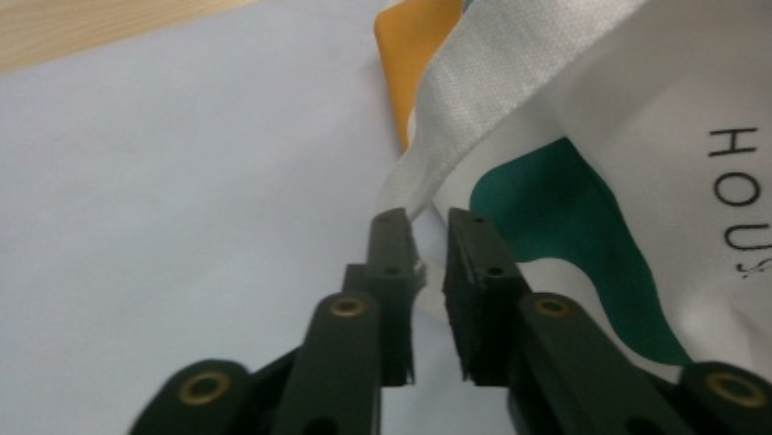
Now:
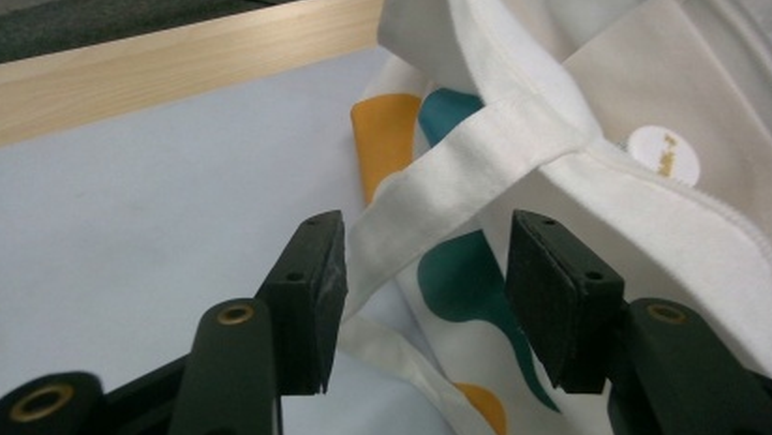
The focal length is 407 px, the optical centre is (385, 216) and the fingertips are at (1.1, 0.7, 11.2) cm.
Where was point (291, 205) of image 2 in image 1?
[308, 141]
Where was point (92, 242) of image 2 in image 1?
[77, 192]
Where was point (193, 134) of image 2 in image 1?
[188, 64]
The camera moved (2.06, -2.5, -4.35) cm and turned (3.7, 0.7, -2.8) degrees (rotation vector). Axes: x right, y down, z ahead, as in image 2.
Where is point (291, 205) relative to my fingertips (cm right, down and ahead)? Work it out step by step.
Match in image 1: (308, 141)
Lens distortion: small
With the camera's turn undone = (308, 141) rotated by (-3.7, -0.7, 2.8) degrees = (307, 164)
Parallax in y = 164 - 205 = -41 px
Pixels from centre = 164 - 216 = -52 px
Depth = (focal length * move down - pixels from centre * move ahead) / parallax = (407 * (-2.5) - (-52) * (-4.35)) / (-41) = (-1017.5 - 226.2) / (-41) = -1243.7 / (-41) = 30.3 cm
Right of the camera = (x - centre x) * depth / focal length = (291 - 385) * 30.3 / 407 = -7.0 cm
Down from the camera = (y - centre y) * depth / focal length = (205 - 216) * 30.3 / 407 = -0.8 cm
Offset = (right, down, depth) - fingertips = (-7.0, -0.8, 30.3) - (1.1, 0.7, 11.2) = (-8.1, -1.5, 19.1) cm
Between the fingers? no
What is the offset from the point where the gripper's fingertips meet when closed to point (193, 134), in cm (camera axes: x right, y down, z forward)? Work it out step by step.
Match in image 1: (188, 64)
Lens distortion: small
With the camera's turn undone = (188, 64) rotated by (-3.7, -0.7, 2.8) degrees = (193, 83)
Parallax in y = 83 - 134 = -51 px
Pixels from centre = 83 - 216 = -133 px
Depth = (focal length * move down - pixels from centre * move ahead) / parallax = (407 * (-2.5) - (-133) * (-4.35)) / (-51) = (-1017.5 - 578.55) / (-51) = -1596.05 / (-51) = 31.3 cm
Right of the camera = (x - centre x) * depth / focal length = (193 - 385) * 31.3 / 407 = -14.8 cm
Down from the camera = (y - centre y) * depth / focal length = (134 - 216) * 31.3 / 407 = -6.3 cm
Offset = (right, down, depth) - fingertips = (-14.8, -6.3, 31.3) - (1.1, 0.7, 11.2) = (-15.9, -7.0, 20.1) cm
Between the fingers? no
